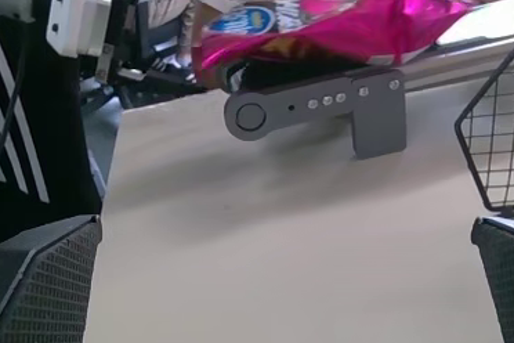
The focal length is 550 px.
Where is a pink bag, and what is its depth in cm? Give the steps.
Position in the image: (386, 28)
Opposite edges: (205, 29), (454, 22)
Apparent span = sqrt((454 - 205)^2 + (29 - 22)^2) = 249 px
True span: about 18.4 cm
Depth = focal length * true span / apparent span = 550 * 18.4 / 249 = 40.6 cm
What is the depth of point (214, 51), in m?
0.411
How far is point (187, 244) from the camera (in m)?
0.376
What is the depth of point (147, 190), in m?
0.454
